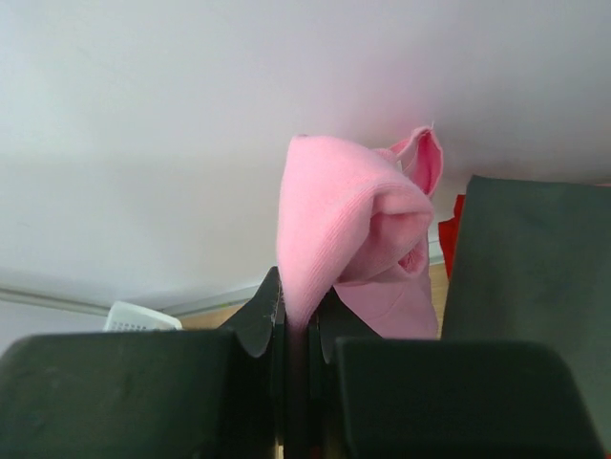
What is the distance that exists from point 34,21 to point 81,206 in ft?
0.856

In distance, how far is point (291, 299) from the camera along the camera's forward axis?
9.9cm

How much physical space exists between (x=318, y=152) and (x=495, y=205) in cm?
25.0

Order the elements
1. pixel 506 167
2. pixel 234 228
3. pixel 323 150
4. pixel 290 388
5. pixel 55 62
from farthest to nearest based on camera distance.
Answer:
pixel 234 228
pixel 506 167
pixel 55 62
pixel 323 150
pixel 290 388

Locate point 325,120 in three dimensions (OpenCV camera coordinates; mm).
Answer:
(14, -84, 287)

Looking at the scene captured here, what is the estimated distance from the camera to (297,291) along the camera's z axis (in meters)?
0.099

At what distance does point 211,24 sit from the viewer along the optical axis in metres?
0.215

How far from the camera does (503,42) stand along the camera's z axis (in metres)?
0.218

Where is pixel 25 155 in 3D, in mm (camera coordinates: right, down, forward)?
(-265, -69, 348)

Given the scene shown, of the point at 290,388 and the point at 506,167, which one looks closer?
the point at 290,388

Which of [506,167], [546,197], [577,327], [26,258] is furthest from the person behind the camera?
[26,258]

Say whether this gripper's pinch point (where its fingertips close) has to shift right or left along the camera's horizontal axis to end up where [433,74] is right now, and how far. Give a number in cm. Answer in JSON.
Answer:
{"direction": "right", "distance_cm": 8.6}

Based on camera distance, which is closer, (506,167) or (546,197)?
(546,197)

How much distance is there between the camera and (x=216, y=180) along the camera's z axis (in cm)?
37.4

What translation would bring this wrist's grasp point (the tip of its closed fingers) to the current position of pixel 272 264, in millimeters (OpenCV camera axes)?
(-53, 39, 457)

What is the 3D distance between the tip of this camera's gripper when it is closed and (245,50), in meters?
0.156

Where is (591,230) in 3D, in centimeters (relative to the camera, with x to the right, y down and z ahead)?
(22.2, 0.1, 28.9)

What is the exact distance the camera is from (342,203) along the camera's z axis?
10.6 centimetres

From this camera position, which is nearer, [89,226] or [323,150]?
[323,150]

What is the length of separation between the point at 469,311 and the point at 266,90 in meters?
0.242

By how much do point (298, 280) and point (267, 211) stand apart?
0.340m

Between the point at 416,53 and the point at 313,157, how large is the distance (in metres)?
0.140

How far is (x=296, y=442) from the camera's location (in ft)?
0.257

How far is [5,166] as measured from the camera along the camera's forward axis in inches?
14.52

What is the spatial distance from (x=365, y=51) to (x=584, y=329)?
24.8cm

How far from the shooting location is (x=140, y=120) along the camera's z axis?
29.5 centimetres

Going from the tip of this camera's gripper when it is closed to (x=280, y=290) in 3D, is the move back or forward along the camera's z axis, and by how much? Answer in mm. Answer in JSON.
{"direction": "back", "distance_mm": 38}
